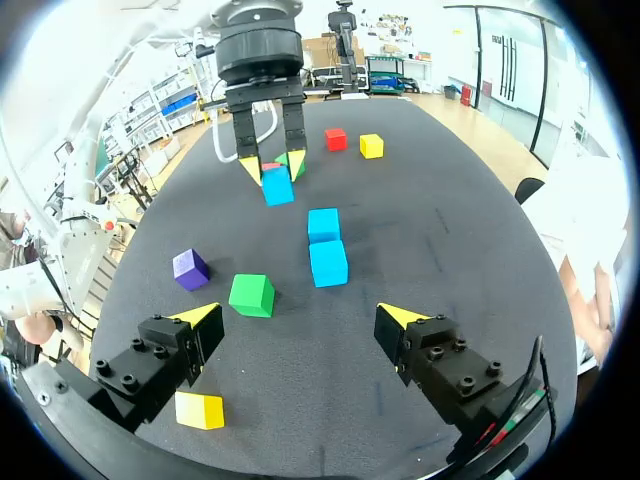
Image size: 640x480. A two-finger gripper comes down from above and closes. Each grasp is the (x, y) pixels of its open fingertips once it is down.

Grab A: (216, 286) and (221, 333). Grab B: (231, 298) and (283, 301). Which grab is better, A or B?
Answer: B

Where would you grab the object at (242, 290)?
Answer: [[226, 292], [292, 309]]

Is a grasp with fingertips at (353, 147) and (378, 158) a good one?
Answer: Yes

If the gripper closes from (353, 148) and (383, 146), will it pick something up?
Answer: Yes

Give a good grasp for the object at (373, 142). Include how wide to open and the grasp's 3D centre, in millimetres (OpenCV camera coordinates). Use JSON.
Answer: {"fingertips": [[356, 152], [385, 149]], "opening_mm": 52, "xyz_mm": [108, -137, 322]}

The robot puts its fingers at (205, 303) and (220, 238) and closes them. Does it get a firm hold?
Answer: No

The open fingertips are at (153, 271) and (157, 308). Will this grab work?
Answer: No

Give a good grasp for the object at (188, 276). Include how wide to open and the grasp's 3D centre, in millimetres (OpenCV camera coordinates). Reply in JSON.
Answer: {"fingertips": [[177, 295], [210, 252]], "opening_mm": 66, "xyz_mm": [-128, 47, 215]}

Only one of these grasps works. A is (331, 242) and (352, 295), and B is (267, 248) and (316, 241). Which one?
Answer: A

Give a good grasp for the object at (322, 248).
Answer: [[302, 273], [356, 264]]

